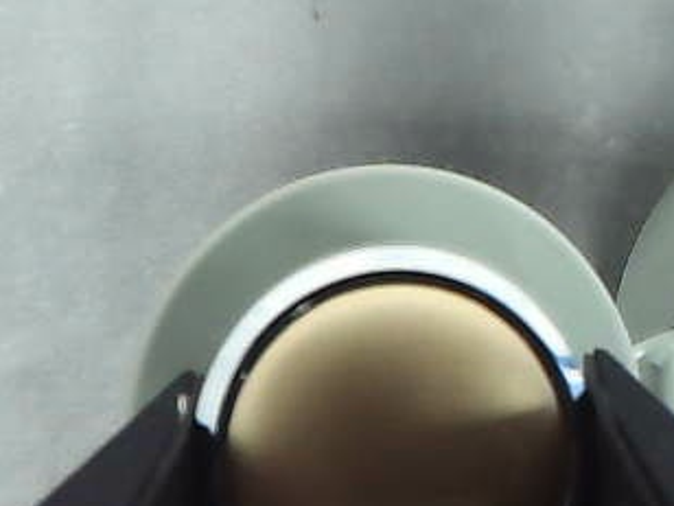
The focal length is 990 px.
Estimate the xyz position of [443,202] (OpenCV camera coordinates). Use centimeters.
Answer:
(1.4, -0.6, 12.8)

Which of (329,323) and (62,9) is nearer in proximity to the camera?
(329,323)

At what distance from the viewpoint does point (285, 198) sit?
13.2 centimetres

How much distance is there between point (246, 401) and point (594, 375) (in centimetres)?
3.8

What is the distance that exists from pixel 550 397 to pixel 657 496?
0.077 ft

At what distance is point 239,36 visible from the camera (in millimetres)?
444

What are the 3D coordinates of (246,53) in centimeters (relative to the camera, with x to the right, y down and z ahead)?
(-4.1, -8.9, 44.2)

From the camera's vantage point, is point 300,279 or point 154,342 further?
point 154,342

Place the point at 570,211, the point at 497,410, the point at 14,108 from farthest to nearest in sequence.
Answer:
the point at 14,108, the point at 570,211, the point at 497,410

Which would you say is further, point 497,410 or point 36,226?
point 36,226

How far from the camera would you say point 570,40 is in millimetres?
430

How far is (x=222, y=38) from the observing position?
444 millimetres

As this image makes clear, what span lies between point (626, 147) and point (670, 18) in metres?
0.07

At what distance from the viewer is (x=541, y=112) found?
16.73 inches

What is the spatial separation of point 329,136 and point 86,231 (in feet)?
0.36

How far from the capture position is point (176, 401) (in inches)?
4.40

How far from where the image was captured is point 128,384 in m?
0.42

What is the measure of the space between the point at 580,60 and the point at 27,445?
0.28 meters

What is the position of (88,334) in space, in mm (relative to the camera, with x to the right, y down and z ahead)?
(-101, 32, 422)

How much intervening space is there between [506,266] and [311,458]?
3.6 centimetres

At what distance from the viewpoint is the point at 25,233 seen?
0.43 meters

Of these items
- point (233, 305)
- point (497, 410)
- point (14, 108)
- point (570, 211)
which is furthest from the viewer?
point (14, 108)

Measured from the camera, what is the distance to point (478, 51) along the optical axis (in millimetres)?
433
